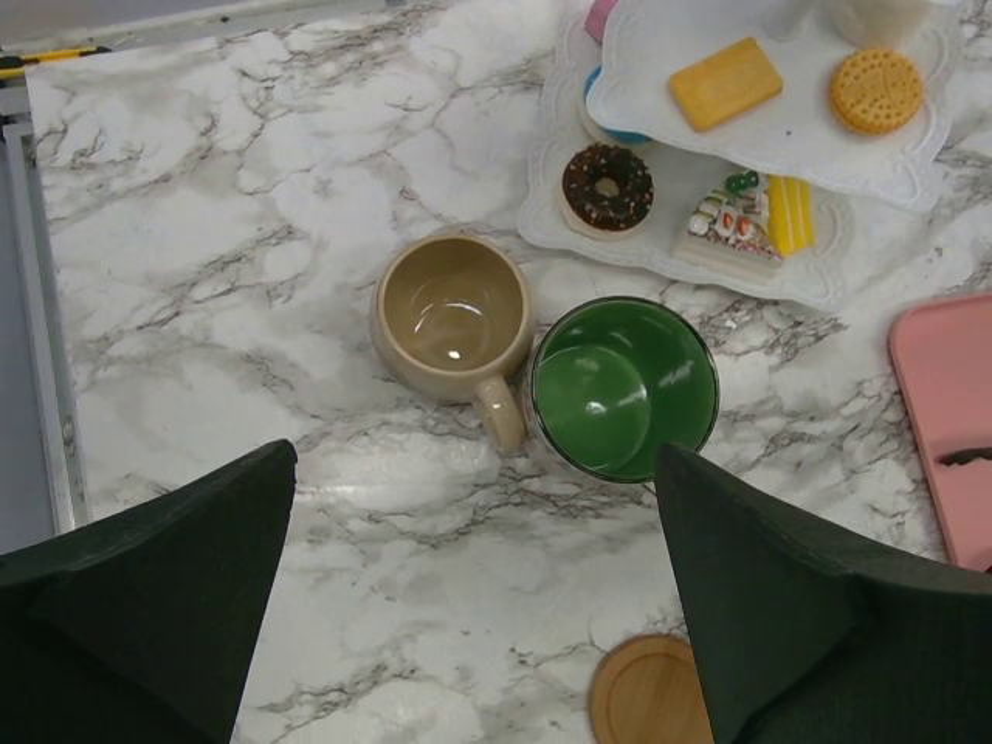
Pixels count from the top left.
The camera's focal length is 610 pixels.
Operator: In the camera's image, would moving the cookie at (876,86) straight to the right head it toward the donut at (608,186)?
Robot: No
Operator: If the gripper is at the image centre, which way, right or left, must it move in the image to get away from the biscuit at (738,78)?
Robot: Left
Operator: Say the cookie is blown leftward. Does it drift toward the edge or the middle of the image?
Robot: The middle
Operator: From the camera's viewpoint, should the beige mug at (453,309) be moved left or right to close the sideways gap to the donut?
Robot: Right
Operator: From the camera's view, does putting your hand on the right side of the biscuit and pushing move the biscuit toward the beige mug at (453,309)?
Robot: Yes
